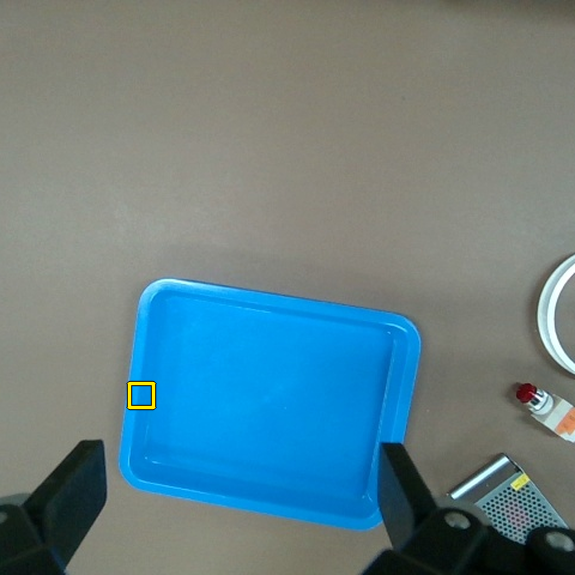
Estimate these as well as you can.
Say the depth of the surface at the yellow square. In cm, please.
56.5 centimetres

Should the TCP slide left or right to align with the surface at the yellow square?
Left

